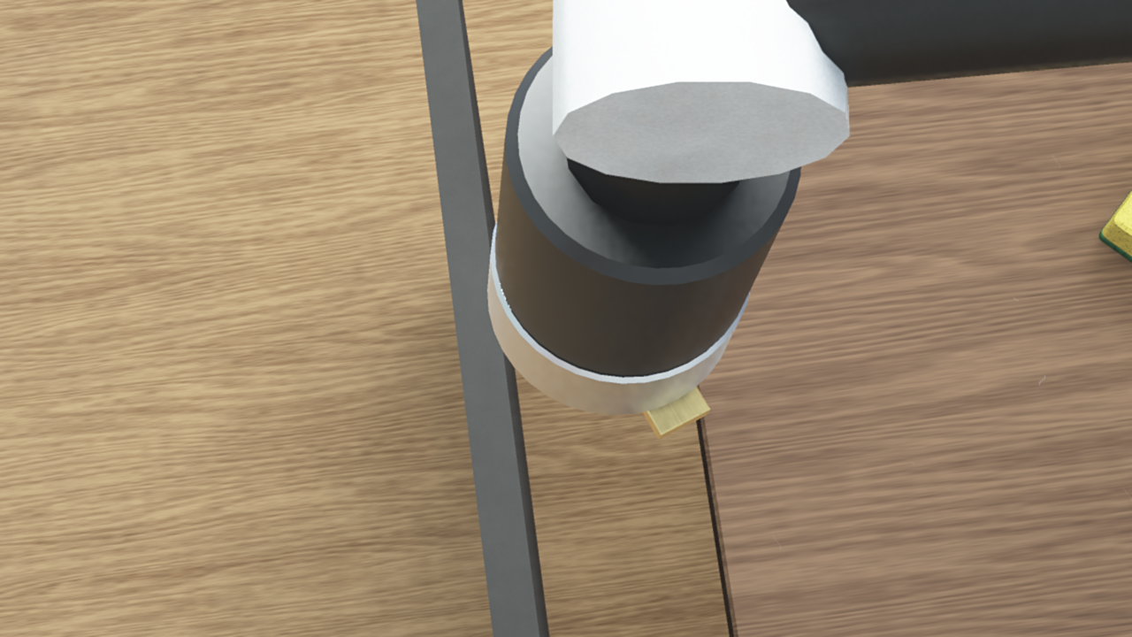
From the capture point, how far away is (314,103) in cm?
168.0

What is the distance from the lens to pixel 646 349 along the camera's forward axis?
17.78 inches

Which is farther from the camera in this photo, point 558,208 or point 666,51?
point 558,208

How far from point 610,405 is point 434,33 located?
376 mm

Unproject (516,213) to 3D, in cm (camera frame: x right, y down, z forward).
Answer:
(-1.2, -2.5, 42.2)

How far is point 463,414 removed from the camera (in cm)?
160.3

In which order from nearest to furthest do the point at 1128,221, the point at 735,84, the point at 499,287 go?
the point at 735,84
the point at 499,287
the point at 1128,221

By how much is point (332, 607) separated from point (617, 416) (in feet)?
1.016

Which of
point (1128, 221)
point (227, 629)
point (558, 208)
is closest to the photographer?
point (558, 208)

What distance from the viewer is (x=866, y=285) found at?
36.79 inches

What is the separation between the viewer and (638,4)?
323 millimetres

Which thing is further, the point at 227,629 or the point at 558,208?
the point at 227,629

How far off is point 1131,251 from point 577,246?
597mm

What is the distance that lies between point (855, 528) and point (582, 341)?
483 millimetres

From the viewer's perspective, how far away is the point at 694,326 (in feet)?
1.457

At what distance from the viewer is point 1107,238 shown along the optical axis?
3.053 feet

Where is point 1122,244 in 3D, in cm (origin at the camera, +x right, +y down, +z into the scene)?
(29.6, -3.9, 92.5)

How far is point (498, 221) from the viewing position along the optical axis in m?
0.459

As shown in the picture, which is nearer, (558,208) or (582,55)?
(582,55)

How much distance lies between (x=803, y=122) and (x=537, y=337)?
0.494 ft

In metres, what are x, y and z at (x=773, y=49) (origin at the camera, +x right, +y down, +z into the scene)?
(0.038, -0.049, 0.320)

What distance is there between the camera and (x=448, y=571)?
1.568 metres

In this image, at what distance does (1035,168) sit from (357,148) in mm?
854
